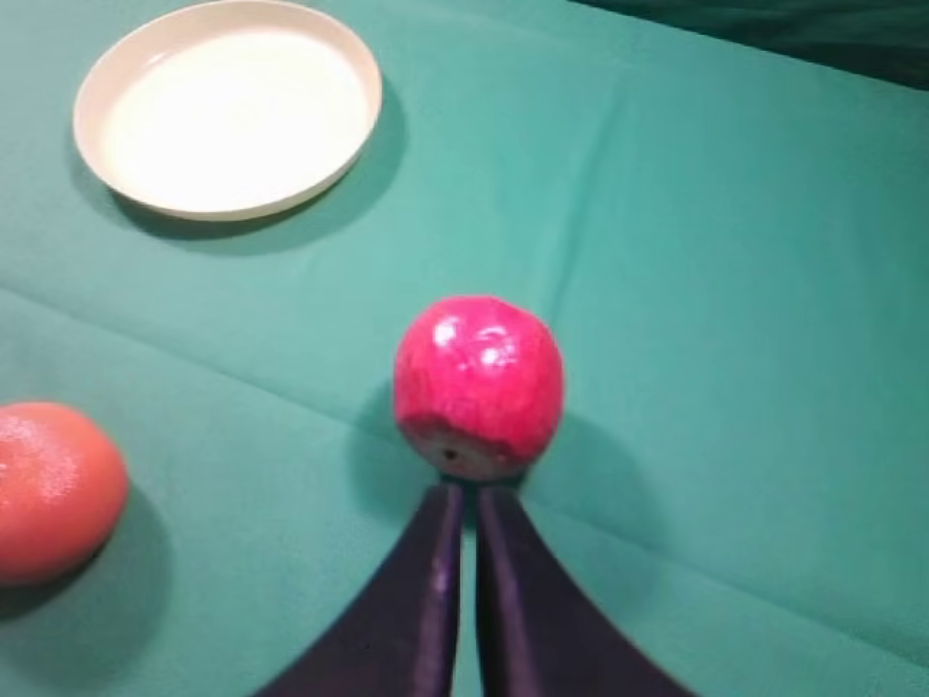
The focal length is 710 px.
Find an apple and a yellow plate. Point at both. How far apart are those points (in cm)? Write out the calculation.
Apple: at (478, 384), depth: about 28.1 cm
Yellow plate: at (227, 106), depth: about 45.6 cm
Offset across the image: about 22.6 cm
Depth offset = 45.6 - 28.1 = 17.5 cm
Straight-line distance = sqrt(offset across the image^2 + depth offset^2) = sqrt(22.6^2 + 17.5^2) = 28.6 cm
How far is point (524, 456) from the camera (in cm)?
29.1
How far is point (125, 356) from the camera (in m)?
0.37
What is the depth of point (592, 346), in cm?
37.4
